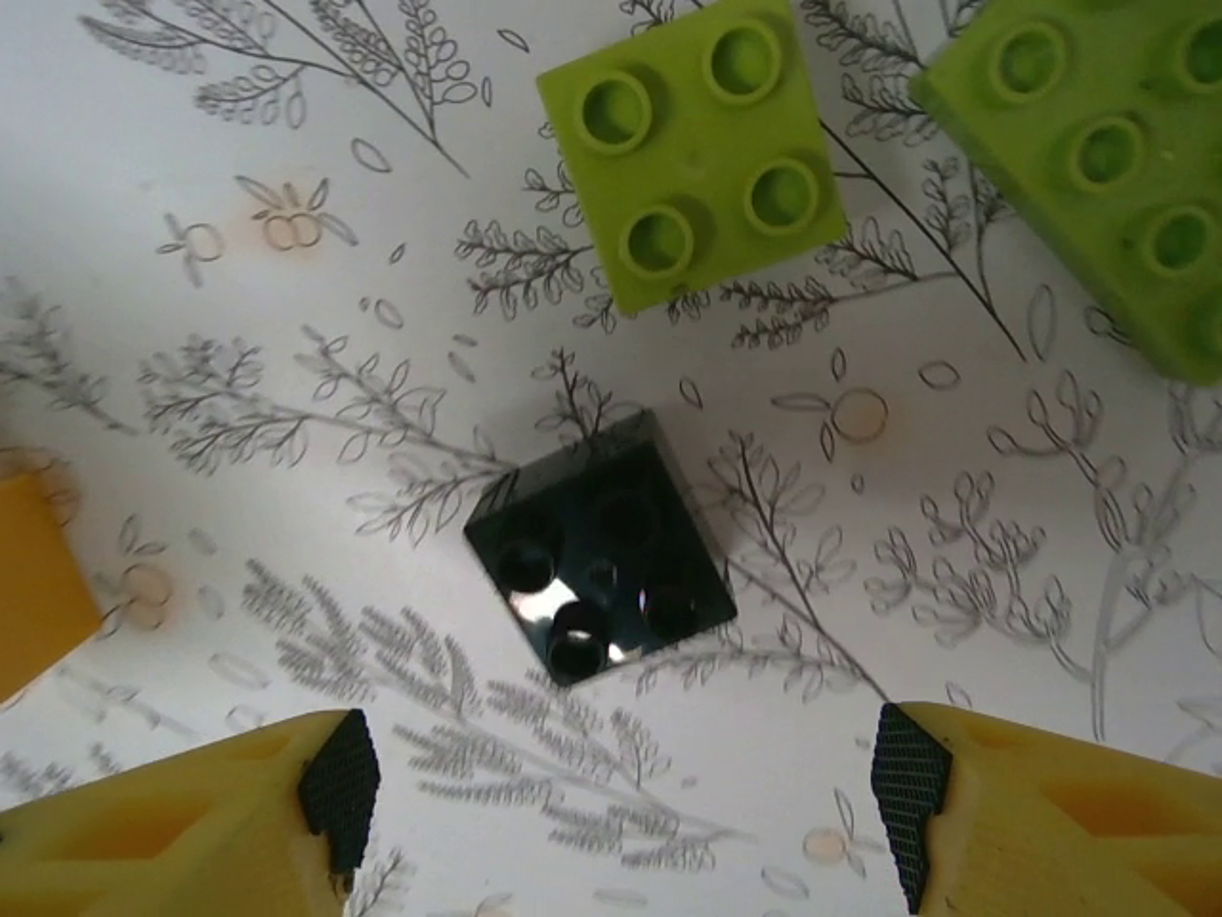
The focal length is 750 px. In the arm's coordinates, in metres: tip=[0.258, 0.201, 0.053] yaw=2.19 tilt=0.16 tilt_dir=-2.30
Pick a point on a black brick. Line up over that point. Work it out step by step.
Black brick: pixel (598, 549)
Spot straight below the gripper: (628, 649)
Offset right in the picture ≈ -0.005 m
Offset up in the picture ≈ 0.017 m
Picture right, in the arm's axes = (cos(yaw), sin(yaw)) = (cos(2.19), sin(2.19)) = (-0.580, 0.814)
Picture up, in the arm's axes = (-sin(yaw), cos(yaw)) = (-0.814, -0.580)
Move = offset right × picture right + offset up × picture up = -0.005 × (-0.580, 0.814) + 0.017 × (-0.814, -0.580) = (-0.011, -0.014) m
New position = tip + move = (0.258, 0.201) + (-0.011, -0.014) = (0.247, 0.187) m
Distance to move = √((-0.011)² + (-0.014)²) = 0.018 m
Lined up already (within 0.02 m)? 0.018 < 0.02, so yes
